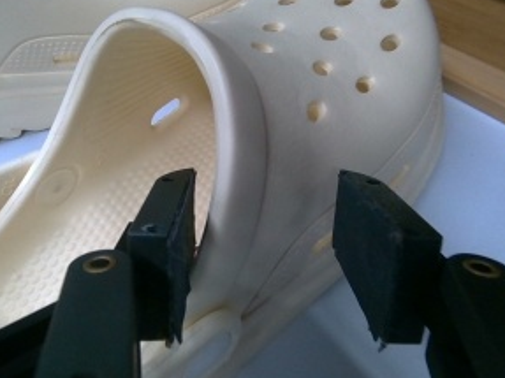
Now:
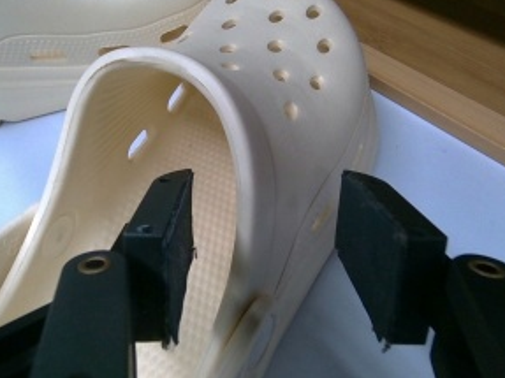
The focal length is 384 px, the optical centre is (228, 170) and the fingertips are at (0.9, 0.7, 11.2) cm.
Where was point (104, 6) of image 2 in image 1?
[134, 0]
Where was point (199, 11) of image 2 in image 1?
out of view
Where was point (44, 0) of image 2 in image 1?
out of view
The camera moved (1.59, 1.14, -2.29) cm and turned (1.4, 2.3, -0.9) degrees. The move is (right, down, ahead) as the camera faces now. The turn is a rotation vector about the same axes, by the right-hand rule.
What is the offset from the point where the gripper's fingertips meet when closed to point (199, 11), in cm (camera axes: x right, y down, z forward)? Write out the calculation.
Match in image 1: out of view, so can't triangulate
Depth ≈ 21.9 cm
Right of the camera = (x - centre x) · depth / focal length = (199 - 228) · 21.9 / 384 = -1.7 cm
Down from the camera = (y - centre y) · depth / focal length = (11 - 170) · 21.9 / 384 = -9.1 cm
From the fingertips = (right, down, depth) - fingertips = (-1.7, -9.1, 21.9) - (0.9, 0.7, 11.2) = (-2.6, -9.8, 10.7) cm
If I closed now, would that point be between the fingertips? no
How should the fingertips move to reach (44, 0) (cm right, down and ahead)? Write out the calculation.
Match in image 1: out of view, so can't triangulate
Depth ≈ 19.4 cm
Right of the camera ≈ -9.4 cm
Down from the camera ≈ -8.7 cm
From the fingertips = (right, down, depth) - fingertips = (-9.4, -8.7, 19.4) - (0.9, 0.7, 11.2) = (-10.3, -9.4, 8.2) cm
If I closed now, would that point be between the fingertips? no
